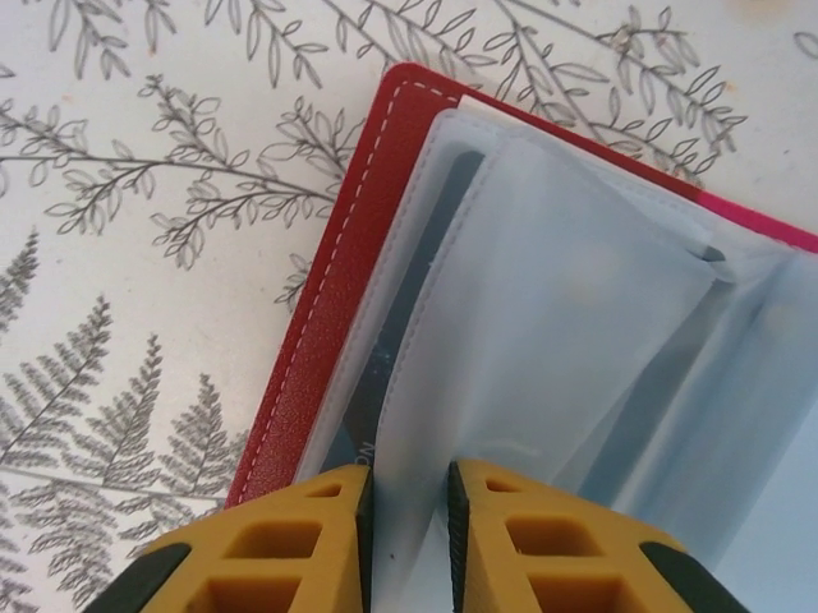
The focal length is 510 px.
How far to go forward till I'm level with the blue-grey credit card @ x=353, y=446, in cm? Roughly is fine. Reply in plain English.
To be level with the blue-grey credit card @ x=353, y=446, the gripper must still advance 1 centimeter.

